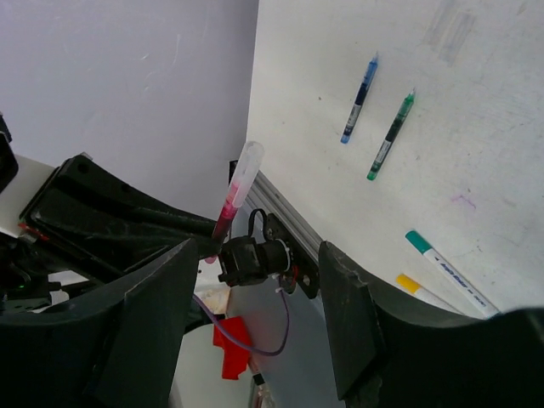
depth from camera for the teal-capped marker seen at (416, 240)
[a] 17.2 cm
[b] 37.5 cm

[b] 37.5 cm

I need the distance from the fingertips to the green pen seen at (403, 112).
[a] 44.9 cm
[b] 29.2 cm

[b] 29.2 cm

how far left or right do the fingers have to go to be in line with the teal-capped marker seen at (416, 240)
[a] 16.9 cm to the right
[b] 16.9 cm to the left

[a] 16.9 cm to the right

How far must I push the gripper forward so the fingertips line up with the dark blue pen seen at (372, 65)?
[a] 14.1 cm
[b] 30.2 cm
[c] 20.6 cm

[b] 30.2 cm

